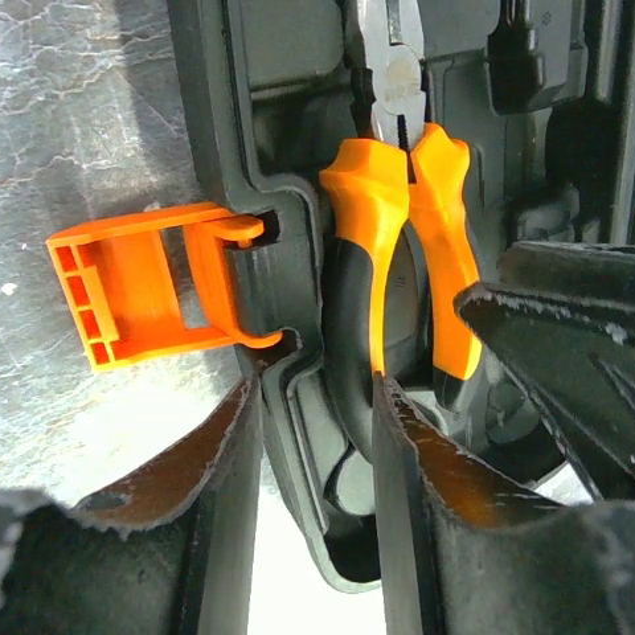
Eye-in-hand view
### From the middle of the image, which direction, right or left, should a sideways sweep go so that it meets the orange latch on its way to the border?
left

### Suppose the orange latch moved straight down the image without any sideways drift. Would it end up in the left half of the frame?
yes

